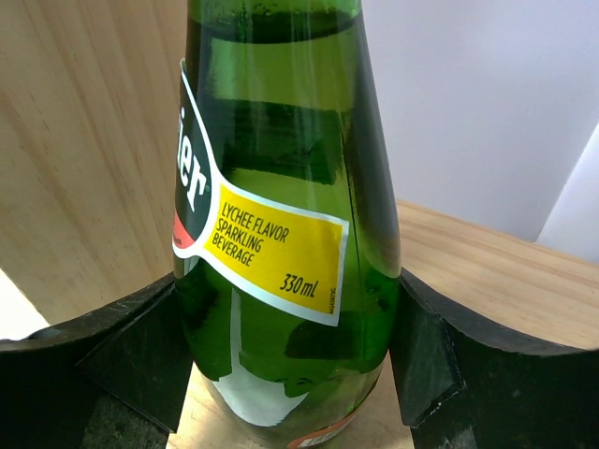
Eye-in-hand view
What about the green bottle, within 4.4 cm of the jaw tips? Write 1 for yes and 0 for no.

0

